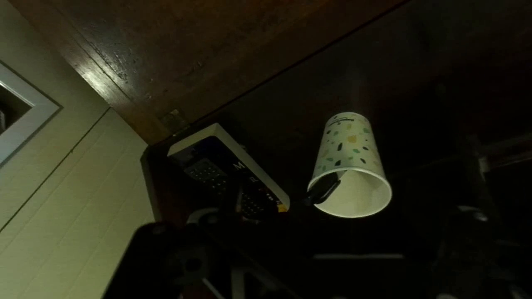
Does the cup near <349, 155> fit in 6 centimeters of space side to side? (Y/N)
N

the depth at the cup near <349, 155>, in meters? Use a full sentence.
The depth of the cup near <349, 155> is 0.33 meters.

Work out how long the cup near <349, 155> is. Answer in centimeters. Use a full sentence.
End to end, the cup near <349, 155> spans about 12 centimeters.

